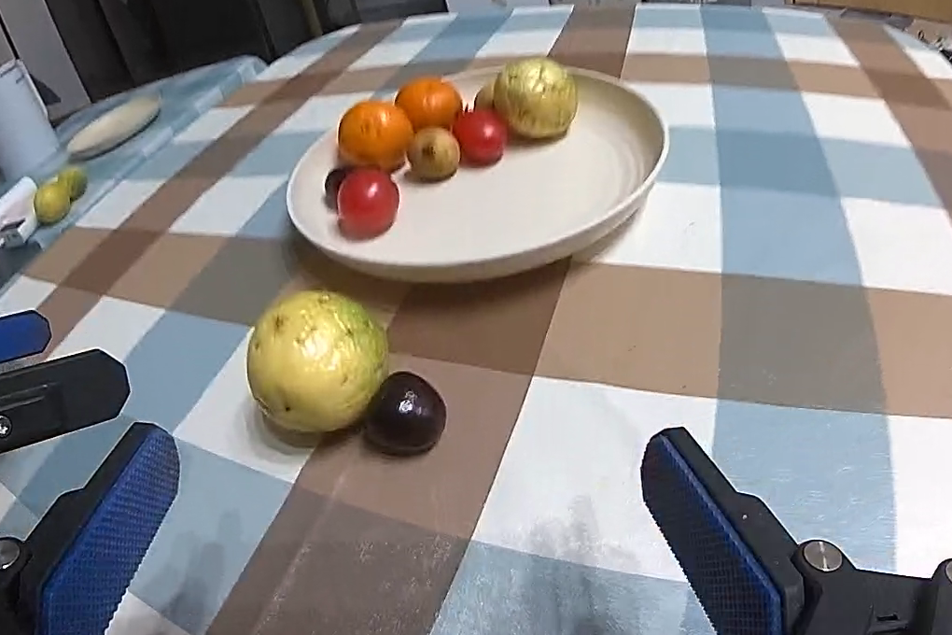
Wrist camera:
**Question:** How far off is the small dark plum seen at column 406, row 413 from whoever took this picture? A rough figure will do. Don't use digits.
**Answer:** Eighteen centimetres.

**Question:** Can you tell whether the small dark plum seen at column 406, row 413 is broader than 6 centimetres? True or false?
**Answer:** False.

